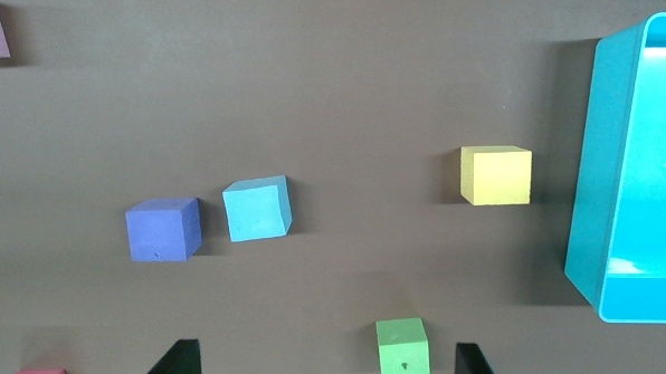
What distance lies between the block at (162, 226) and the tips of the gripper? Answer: Around 38.2 centimetres
